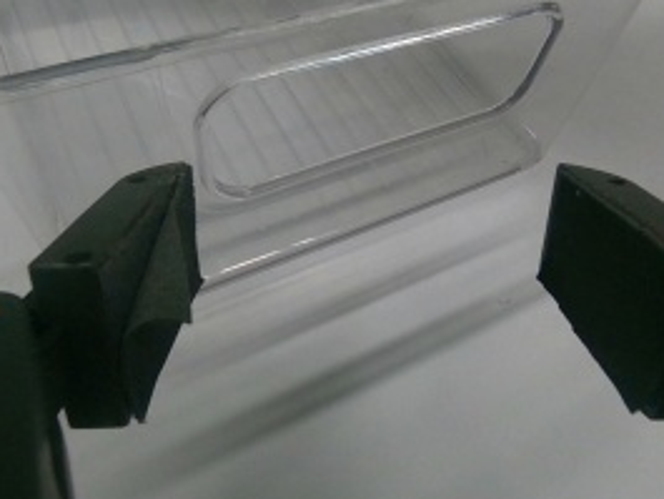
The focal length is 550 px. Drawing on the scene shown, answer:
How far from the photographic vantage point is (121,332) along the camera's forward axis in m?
0.075

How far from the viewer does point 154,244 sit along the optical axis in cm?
8.4

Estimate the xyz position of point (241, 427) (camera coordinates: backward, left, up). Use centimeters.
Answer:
(-13.3, 2.2, -4.3)

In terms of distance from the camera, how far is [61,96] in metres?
0.081

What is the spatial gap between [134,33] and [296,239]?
0.105m

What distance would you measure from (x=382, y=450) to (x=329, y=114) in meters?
0.111

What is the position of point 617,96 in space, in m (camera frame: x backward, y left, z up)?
(-0.212, -0.114, 0.061)

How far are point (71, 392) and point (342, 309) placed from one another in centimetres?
8.5

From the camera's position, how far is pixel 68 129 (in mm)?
86

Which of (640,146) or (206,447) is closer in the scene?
(206,447)

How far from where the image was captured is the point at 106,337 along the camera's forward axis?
0.073 metres

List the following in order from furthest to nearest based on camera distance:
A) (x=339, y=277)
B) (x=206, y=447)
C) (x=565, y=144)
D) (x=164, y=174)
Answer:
(x=565, y=144) > (x=339, y=277) > (x=206, y=447) > (x=164, y=174)

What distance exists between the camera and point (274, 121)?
0.184 m

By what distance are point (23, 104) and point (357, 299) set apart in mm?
98

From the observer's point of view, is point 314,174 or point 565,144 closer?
point 314,174

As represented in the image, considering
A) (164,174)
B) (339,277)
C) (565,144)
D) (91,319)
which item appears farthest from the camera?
(565,144)

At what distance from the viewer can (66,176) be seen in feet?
0.310

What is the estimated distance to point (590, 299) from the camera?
3.74 inches

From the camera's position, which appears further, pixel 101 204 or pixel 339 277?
pixel 339 277

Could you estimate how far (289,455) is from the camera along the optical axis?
13.1 cm

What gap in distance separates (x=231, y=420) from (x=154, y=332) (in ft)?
0.183

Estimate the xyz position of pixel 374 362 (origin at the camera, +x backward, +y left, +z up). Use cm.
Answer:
(-14.5, -1.1, -3.0)

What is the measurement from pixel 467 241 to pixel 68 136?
0.386 feet
